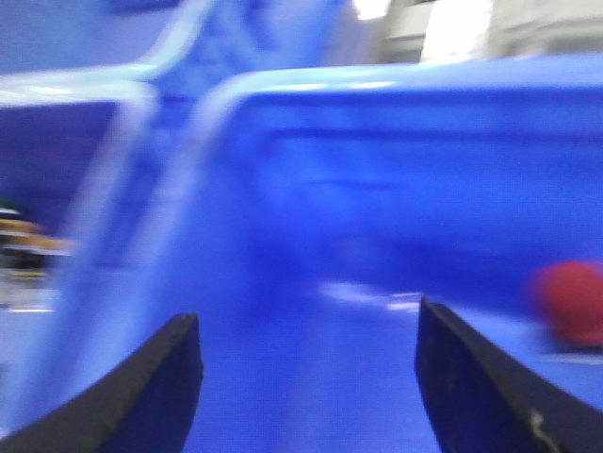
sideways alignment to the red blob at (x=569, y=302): right 0.113m
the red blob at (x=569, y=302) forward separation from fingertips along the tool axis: 0.072m
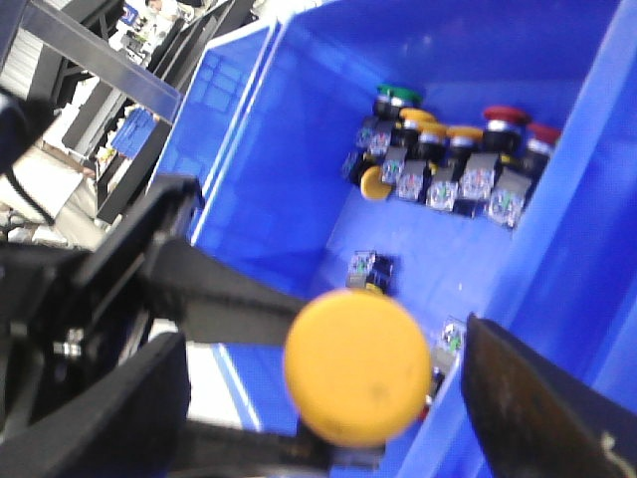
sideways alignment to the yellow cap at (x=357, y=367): right 0.009m
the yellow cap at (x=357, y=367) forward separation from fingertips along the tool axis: 0.008m
